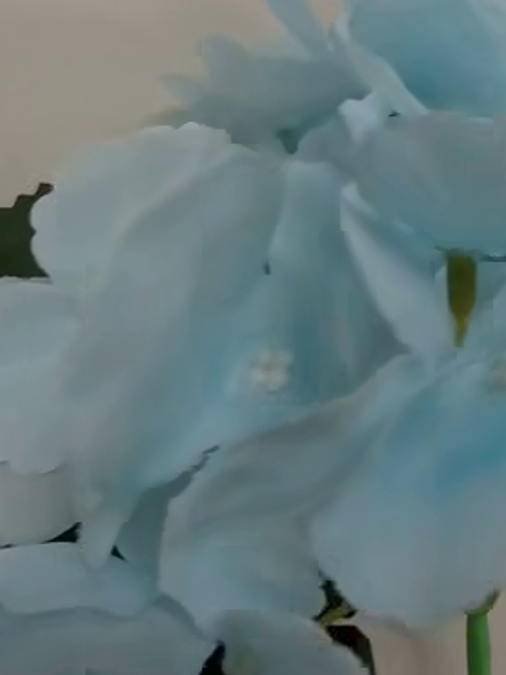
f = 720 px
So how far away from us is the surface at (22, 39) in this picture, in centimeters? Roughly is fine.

14 cm or so.

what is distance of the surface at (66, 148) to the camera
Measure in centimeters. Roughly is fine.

Depth: 14 cm.

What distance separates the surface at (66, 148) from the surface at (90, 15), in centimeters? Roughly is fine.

My estimate is 3 cm.

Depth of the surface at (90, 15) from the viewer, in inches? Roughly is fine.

Somewhere near 6 in.

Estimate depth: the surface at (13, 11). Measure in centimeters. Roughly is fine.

About 14 cm.

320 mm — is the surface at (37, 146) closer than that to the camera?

yes

